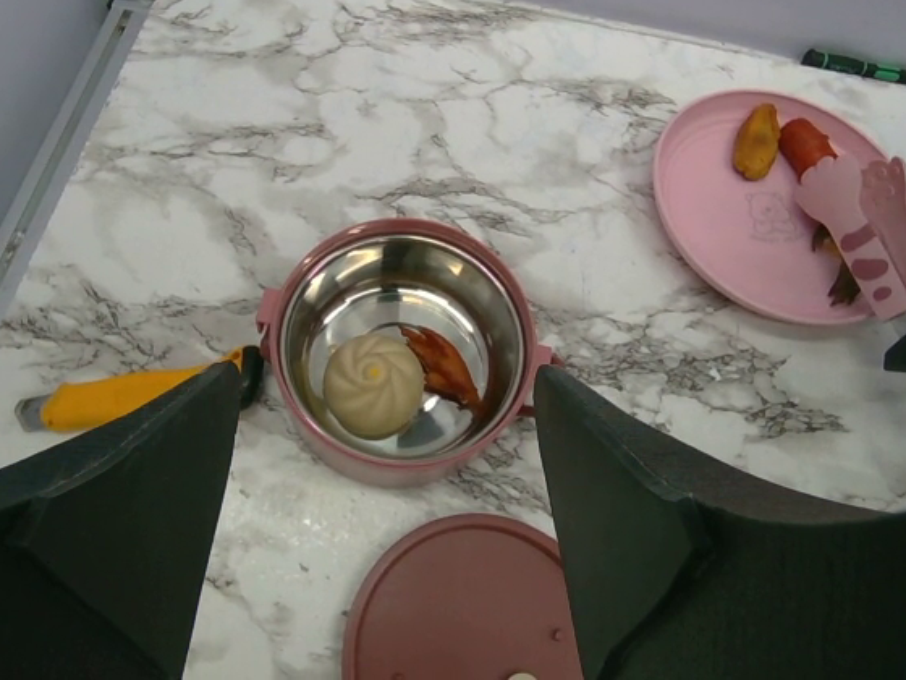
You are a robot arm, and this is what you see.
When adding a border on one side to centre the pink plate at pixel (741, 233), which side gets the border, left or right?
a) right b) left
a
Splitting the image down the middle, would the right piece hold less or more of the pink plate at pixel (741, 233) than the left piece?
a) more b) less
a
